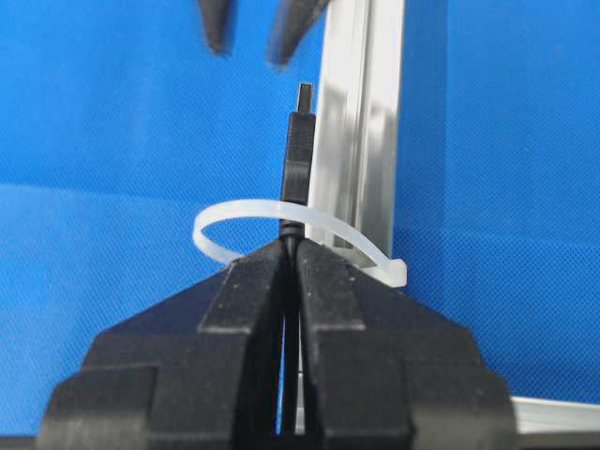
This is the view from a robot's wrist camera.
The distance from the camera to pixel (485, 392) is seven centimetres.
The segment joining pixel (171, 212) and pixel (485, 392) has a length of nineteen centimetres.
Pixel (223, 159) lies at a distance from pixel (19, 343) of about ten centimetres.
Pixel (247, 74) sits twenty-six centimetres from the camera.
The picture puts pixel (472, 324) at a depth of twenty-two centimetres.
